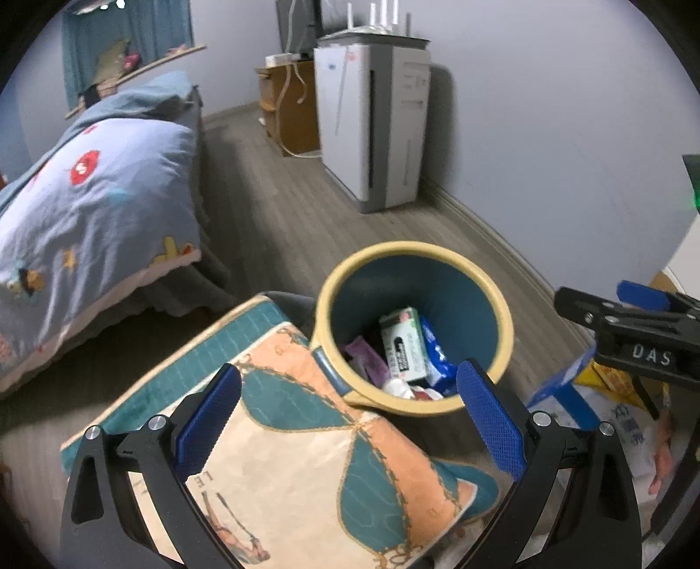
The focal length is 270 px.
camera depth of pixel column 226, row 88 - 195.2 centimetres
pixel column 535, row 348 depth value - 56.7 centimetres
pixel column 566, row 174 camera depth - 42.9 centimetres
